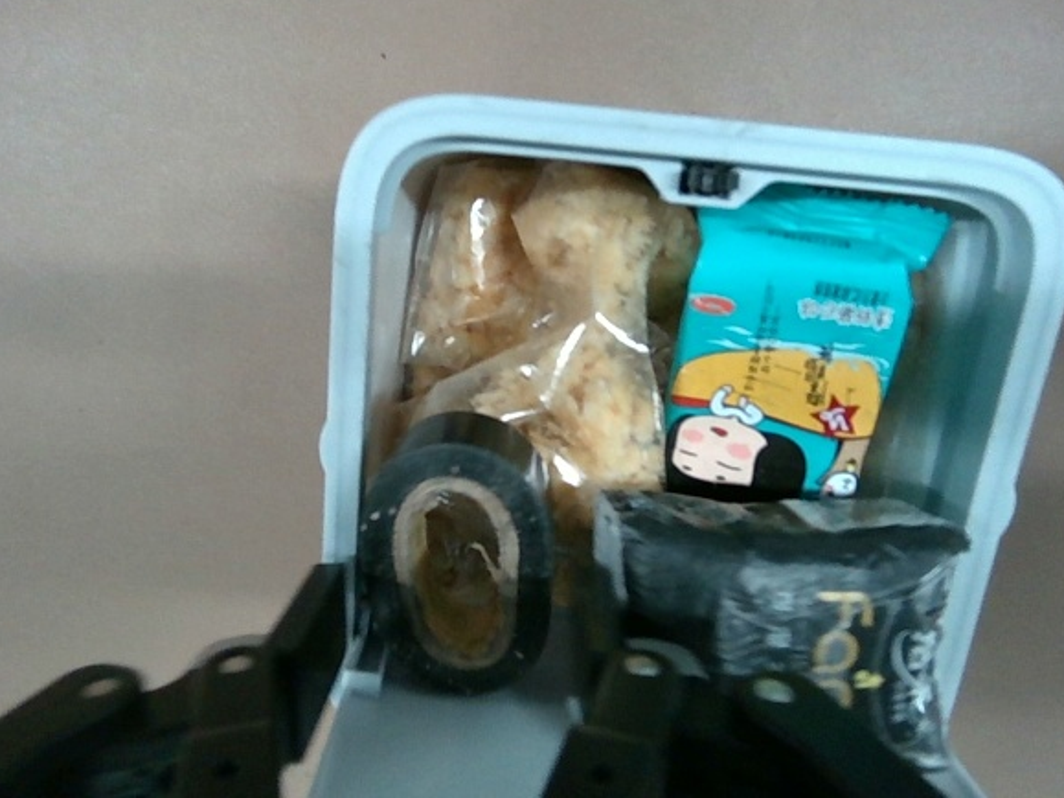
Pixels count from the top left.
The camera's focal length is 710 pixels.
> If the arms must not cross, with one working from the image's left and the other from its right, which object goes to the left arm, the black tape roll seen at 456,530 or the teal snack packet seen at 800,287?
The black tape roll.
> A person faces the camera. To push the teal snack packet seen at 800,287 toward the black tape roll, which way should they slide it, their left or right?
Right.
